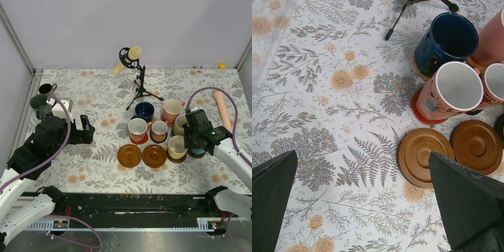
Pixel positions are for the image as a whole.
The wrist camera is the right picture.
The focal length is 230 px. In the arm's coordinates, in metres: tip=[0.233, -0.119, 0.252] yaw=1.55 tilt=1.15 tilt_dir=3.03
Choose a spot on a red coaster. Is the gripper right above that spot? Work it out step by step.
Red coaster: pixel (425, 121)
Where the gripper would land: (334, 177)
Error right in the image ≈ 0.168 m
Error up in the image ≈ 0.108 m
Image right, in the arm's axes = (cos(yaw), sin(yaw)) = (cos(1.55), sin(1.55)) = (0.021, 1.000)
Image up, in the arm's axes = (-sin(yaw), cos(yaw)) = (-1.000, 0.021)
Move = error right * image right + error up * image up = 0.168 * (0.021, 1.000) + 0.108 * (-1.000, 0.021) = (-0.104, 0.170) m
New position = tip + move = (0.233, -0.119) + (-0.104, 0.170) = (0.129, 0.051) m
Distance to move = sqrt((-0.104)^2 + 0.170^2) = 0.199 m
Lined up (within 0.02 m)? 0.199 >= 0.02, so no
